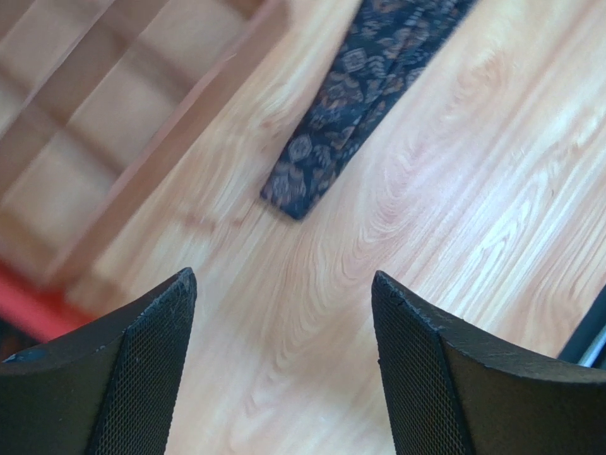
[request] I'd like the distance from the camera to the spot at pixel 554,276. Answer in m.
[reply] 0.317 m
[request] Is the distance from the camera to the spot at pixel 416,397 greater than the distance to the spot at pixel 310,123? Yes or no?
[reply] no
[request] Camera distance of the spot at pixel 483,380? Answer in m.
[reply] 0.067 m
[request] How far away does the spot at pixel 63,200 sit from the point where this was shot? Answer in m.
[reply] 0.311 m
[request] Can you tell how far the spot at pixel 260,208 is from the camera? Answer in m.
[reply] 0.316 m
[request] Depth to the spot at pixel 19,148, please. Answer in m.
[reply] 0.298 m
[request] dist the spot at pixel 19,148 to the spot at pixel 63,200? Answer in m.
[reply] 0.049 m
